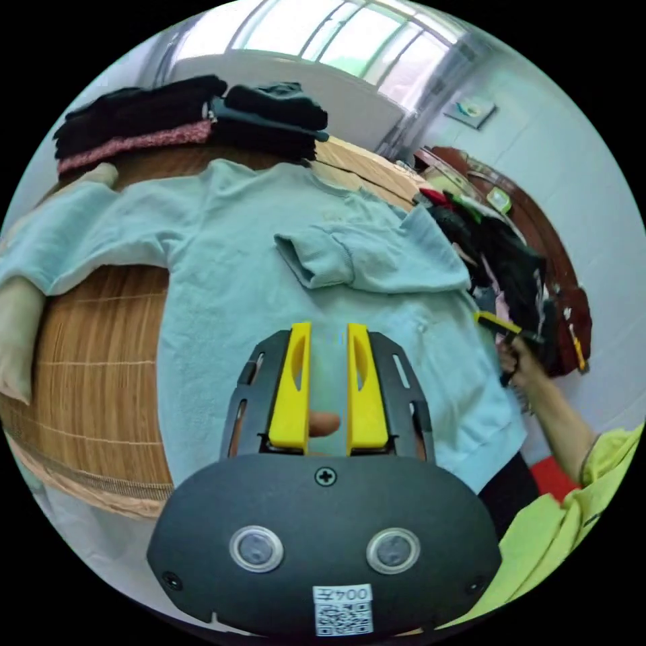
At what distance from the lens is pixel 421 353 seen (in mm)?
299

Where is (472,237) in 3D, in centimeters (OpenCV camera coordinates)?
(72.8, -44.6, 70.4)

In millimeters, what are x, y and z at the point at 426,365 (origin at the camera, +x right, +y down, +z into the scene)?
(175, 63, 293)

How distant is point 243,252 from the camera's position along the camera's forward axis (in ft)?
0.80

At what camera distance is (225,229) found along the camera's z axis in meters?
0.24

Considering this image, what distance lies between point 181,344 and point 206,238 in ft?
0.52

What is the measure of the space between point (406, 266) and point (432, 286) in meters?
0.08

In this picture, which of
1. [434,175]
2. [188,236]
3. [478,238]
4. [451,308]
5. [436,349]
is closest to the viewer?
[188,236]

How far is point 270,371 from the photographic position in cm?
8.6

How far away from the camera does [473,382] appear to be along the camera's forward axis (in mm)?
340

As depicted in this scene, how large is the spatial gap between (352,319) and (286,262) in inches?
5.02

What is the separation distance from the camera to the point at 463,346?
14.79 inches

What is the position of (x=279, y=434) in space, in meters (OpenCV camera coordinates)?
(-0.017, 0.039, 0.062)

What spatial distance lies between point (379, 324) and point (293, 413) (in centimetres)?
24.2

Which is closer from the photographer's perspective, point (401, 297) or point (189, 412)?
point (189, 412)

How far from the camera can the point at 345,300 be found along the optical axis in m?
0.28

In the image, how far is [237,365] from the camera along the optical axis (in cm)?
18.2

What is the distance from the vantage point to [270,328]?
0.704ft

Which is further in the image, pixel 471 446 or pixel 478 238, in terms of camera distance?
pixel 478 238

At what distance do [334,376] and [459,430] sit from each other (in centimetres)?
29.3

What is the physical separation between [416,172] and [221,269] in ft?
8.83

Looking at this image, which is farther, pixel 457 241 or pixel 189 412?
pixel 457 241

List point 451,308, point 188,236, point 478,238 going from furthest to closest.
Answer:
1. point 478,238
2. point 451,308
3. point 188,236
